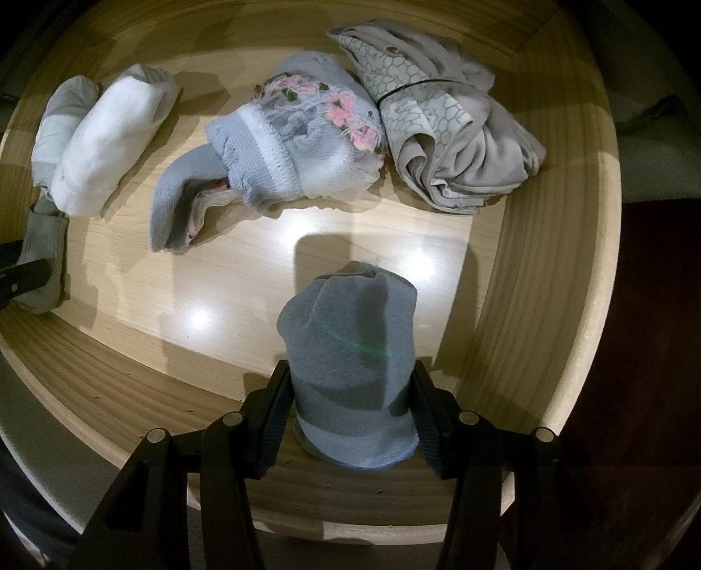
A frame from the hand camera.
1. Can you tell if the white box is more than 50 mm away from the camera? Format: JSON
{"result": null}
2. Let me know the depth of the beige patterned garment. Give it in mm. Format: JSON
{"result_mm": 117}
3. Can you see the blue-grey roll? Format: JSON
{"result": true}
